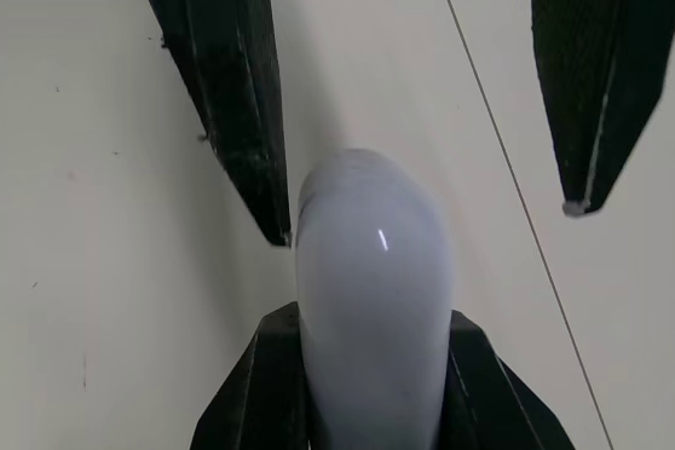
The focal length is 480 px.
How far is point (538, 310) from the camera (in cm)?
23.4
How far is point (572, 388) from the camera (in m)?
0.228
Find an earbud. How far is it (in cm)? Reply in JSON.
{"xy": [373, 248], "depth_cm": 5.9}
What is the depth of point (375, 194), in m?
0.064
